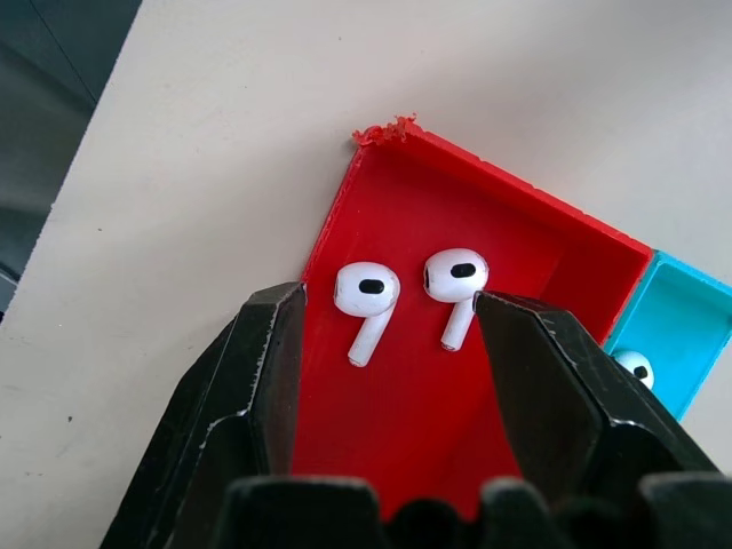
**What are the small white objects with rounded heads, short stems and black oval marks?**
They are wireless earbuds.

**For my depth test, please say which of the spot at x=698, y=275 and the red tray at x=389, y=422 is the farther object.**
the red tray at x=389, y=422

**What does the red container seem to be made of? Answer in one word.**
Plastic

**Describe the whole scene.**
A black two-fingered gripper reaches over a red tray holding two white wireless earbuds. Beside it on the right is a smaller blue tray with another earbud partly visible behind a gripper finger. Both trays sit on a whitish surface, with something dark beyond its edge at the upper left.

